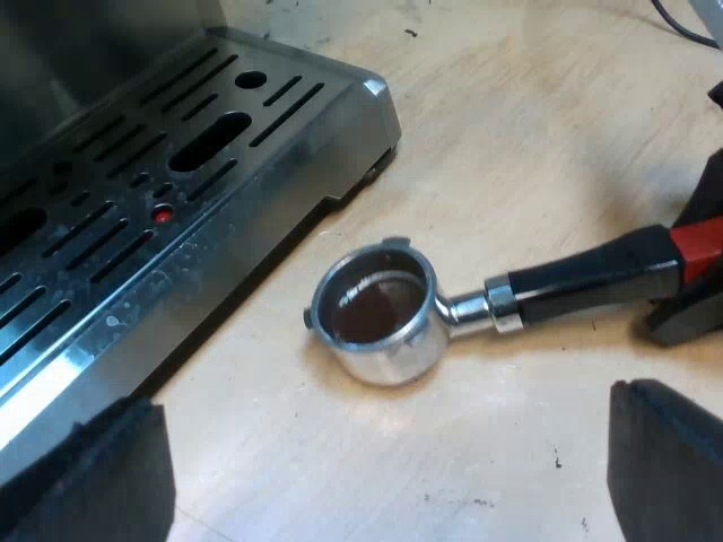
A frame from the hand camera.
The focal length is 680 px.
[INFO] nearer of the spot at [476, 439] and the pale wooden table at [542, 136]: the spot at [476, 439]
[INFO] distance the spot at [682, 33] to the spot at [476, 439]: 387 mm
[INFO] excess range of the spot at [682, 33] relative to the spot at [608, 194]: 113 mm
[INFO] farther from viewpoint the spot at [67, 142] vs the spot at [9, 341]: the spot at [67, 142]
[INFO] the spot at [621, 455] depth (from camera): 115 mm
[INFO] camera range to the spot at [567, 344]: 335 mm
